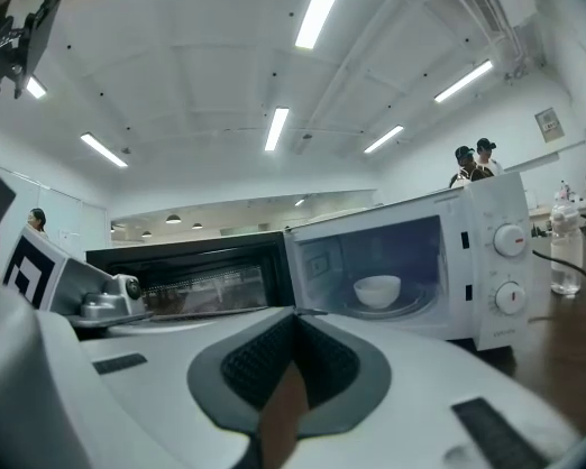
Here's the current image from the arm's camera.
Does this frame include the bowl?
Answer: yes
